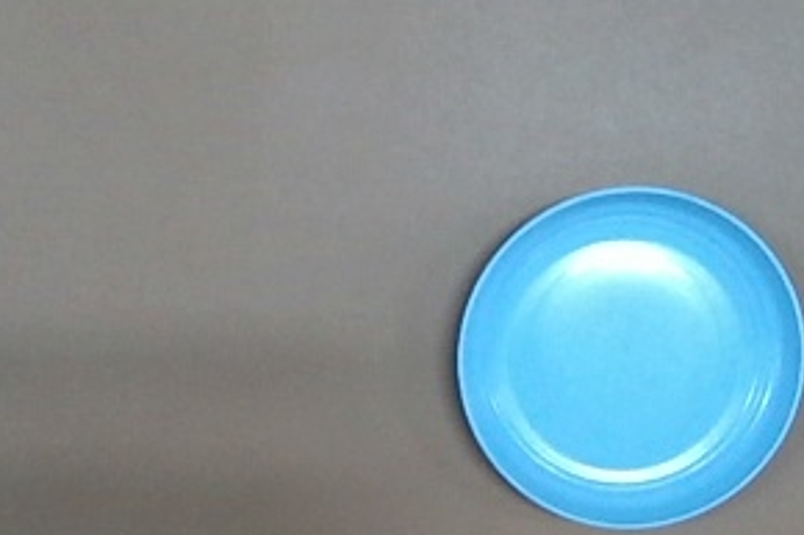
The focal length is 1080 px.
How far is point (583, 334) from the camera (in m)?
0.624
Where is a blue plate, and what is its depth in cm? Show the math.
Pixel: (636, 322)
Edges: (632, 189), (632, 528)
Size in the image = 528 - 189 = 339 px
Real size ≈ 19.4 cm
Distance = focal length × real size / size in the image = 1080 × 19.4 / 339 = 61.8 cm
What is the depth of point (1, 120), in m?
0.625
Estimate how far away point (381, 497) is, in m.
0.647
